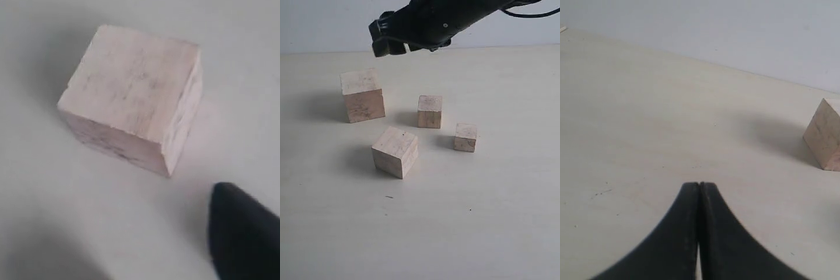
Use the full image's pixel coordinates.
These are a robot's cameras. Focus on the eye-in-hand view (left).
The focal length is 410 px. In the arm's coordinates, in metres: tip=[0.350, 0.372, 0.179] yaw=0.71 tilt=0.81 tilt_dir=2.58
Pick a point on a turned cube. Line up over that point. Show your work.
Turned cube: pixel (132, 98)
Spot straight below the gripper: (171, 248)
Error right in the picture ≈ -0.011 m
Error up in the picture ≈ 0.086 m
Picture right, in the arm's axes = (cos(yaw), sin(yaw)) = (cos(0.71), sin(0.71)) = (0.758, 0.652)
Picture up, in the arm's axes = (-sin(yaw), cos(yaw)) = (-0.652, 0.758)
Move = error right × picture right + error up × picture up = -0.011 × (0.758, 0.652) + 0.086 × (-0.652, 0.758) = (-0.064, 0.058) m
Goal = tip + move = (0.350, 0.372) + (-0.064, 0.058) = (0.286, 0.430) m
Distance to move = √((-0.064)² + 0.058²) = 0.086 m
Lined up before moving (within 0.02 m)? 0.086 ≥ 0.02, so no
